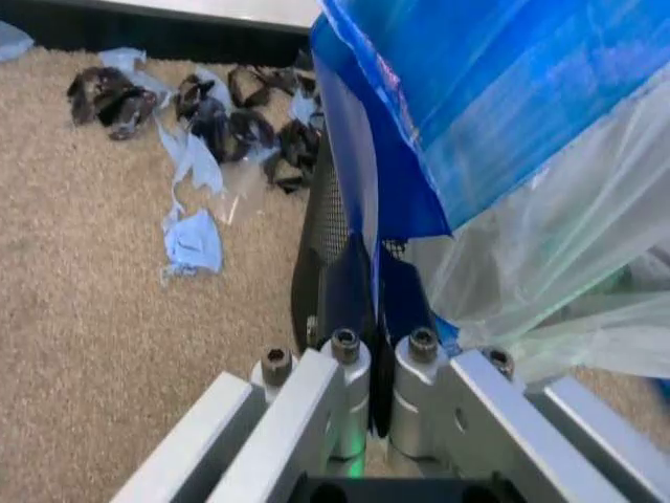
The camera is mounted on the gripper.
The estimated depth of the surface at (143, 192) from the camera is 36.8 cm.
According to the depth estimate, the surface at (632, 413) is 44.0 cm from the camera.
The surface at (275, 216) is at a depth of 40.9 cm.
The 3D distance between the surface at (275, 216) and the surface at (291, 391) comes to 34.6 cm.
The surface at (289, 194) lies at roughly 42.6 cm from the camera.
